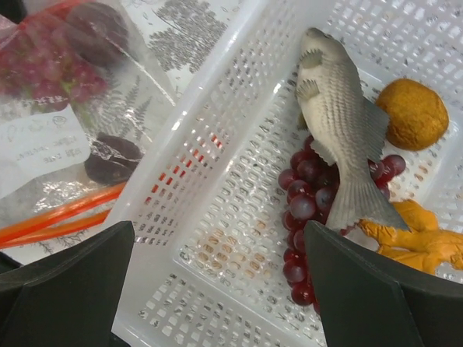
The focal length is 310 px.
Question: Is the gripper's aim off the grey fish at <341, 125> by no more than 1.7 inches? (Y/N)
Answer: N.

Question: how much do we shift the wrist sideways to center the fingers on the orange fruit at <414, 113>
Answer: 6.7 inches right.

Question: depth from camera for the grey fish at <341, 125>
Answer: Approx. 9.6 inches.

